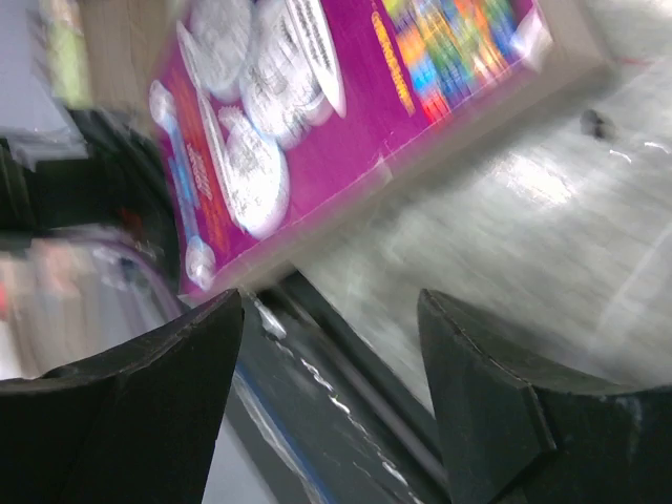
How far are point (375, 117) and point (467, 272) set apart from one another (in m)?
0.059

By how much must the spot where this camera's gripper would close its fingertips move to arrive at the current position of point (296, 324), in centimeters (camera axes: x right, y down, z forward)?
(-2.0, 2.2, 7.2)

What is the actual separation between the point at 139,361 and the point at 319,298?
124 millimetres

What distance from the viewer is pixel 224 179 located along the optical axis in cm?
18.4

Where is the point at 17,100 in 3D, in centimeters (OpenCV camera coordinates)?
(-41.2, -18.8, 51.4)

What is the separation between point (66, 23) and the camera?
0.762 ft

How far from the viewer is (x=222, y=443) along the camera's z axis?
0.318m

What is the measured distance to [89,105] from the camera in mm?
248

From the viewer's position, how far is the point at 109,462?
6.8 cm

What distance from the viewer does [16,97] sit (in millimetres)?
511

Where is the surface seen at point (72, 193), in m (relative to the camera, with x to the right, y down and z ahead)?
(-0.202, -0.042, 0.305)

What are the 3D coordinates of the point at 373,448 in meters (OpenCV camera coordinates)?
(0.013, 0.091, 0.189)

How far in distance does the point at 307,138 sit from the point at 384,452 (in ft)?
0.460

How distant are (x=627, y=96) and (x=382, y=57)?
0.061 m

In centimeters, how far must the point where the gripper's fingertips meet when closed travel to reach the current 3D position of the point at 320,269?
4.6

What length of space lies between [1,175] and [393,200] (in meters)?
0.269

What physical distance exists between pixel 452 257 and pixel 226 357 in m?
0.081

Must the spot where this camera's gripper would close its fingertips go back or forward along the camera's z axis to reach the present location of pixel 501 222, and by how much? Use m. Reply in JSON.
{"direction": "back", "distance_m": 0.024}

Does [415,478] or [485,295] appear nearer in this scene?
[485,295]

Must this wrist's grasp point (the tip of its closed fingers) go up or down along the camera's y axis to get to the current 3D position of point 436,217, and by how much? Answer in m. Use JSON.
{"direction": "up", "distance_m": 0.030}

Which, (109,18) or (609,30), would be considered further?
(109,18)

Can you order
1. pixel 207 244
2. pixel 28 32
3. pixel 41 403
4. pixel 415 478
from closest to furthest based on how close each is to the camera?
pixel 41 403
pixel 415 478
pixel 207 244
pixel 28 32

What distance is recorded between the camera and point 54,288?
20.28 inches

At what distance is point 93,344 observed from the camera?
24.15 inches

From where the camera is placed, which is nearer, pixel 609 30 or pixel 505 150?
pixel 609 30

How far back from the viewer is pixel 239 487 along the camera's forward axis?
30.9 cm

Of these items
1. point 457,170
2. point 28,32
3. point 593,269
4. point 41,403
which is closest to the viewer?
point 41,403
